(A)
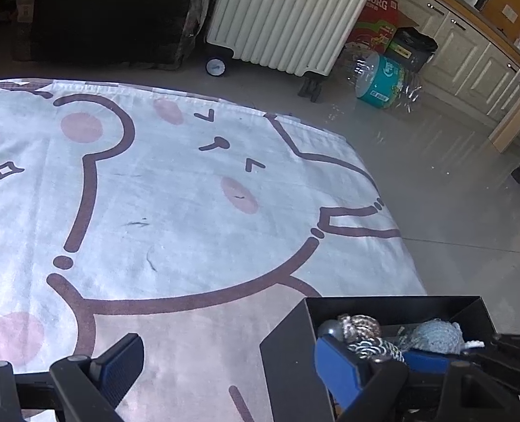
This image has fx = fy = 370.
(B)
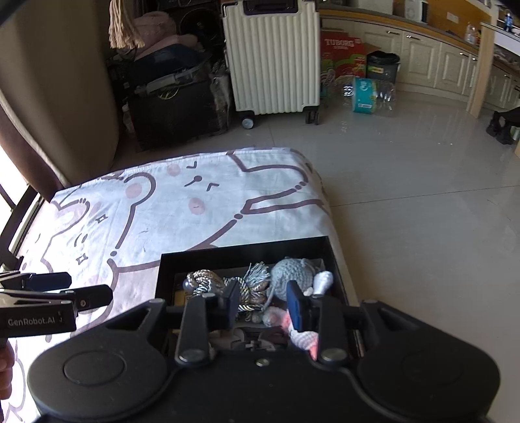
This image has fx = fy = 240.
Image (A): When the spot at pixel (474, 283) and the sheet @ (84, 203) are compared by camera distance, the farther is the spot at pixel (474, 283).
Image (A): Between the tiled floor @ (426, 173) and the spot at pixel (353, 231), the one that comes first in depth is the spot at pixel (353, 231).
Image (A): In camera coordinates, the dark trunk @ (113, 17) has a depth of 664 millimeters.
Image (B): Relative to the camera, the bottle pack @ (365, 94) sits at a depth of 886 millimeters.
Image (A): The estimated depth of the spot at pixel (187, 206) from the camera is 313 millimeters.
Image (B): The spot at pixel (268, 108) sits 896 millimeters from the camera.
